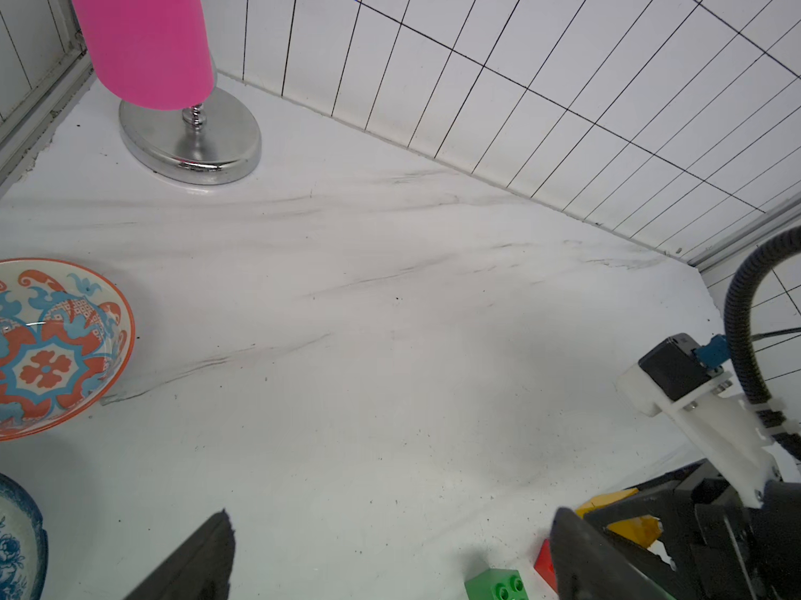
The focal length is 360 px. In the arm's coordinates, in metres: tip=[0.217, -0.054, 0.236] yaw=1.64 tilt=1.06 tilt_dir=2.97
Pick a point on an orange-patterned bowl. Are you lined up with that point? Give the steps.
Orange-patterned bowl: at (2, 350)
Where the gripper would land if lowered straight down: (261, 544)
Error right in the image ≈ -0.198 m
Error up in the image ≈ 0.112 m
Image right, in the arm's axes = (cos(yaw), sin(yaw)) = (cos(1.64), sin(1.64)) = (-0.069, 0.998)
Image up, in the arm's axes = (-sin(yaw), cos(yaw)) = (-0.998, -0.069)
Move = error right × image right + error up × image up = -0.198 × (-0.069, 0.998) + 0.112 × (-0.998, -0.069) = (-0.098, -0.205) m
New position = tip + move = (0.217, -0.054) + (-0.098, -0.205) = (0.119, -0.259) m
Length of the move = √((-0.098)² + (-0.205)²) = 0.227 m
Lined up (within 0.02 m)? 0.227 ≥ 0.02, so no
